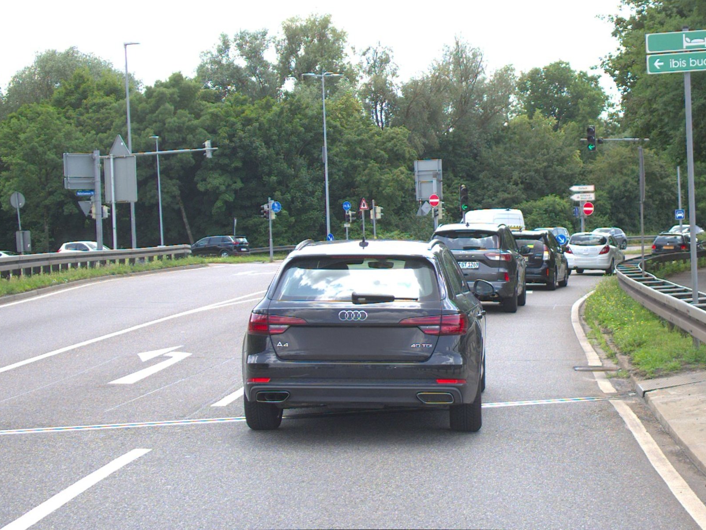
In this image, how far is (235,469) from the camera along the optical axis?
9.87 meters

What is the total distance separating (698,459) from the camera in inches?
394

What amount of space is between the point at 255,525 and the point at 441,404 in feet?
8.77

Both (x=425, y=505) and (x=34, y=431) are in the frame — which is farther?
(x=34, y=431)

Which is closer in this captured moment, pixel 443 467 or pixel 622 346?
pixel 443 467

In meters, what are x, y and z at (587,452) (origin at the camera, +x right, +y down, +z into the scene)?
(1.64, 1.30, 10.56)

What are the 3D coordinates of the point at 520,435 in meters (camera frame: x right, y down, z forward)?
(1.27, 1.29, 11.46)

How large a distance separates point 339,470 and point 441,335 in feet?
4.26

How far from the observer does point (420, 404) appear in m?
10.2

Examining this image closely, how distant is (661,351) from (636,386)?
7.47ft

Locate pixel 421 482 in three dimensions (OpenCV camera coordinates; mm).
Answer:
(416, 1318, 9228)

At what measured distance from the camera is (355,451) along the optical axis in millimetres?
10526

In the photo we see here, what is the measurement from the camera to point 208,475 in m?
9.56

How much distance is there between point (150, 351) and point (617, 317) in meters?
7.78

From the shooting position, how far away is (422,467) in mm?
9819

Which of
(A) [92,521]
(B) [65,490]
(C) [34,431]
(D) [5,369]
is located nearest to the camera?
(A) [92,521]

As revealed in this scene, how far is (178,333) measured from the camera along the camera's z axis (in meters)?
22.5

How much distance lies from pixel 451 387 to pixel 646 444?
1.62m

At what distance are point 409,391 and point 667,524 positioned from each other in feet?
9.16

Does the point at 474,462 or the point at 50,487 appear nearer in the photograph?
the point at 50,487

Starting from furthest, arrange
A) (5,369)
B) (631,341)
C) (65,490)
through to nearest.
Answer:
(631,341), (5,369), (65,490)

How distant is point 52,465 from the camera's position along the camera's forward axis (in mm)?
9979

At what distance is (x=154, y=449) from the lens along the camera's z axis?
10.6 m
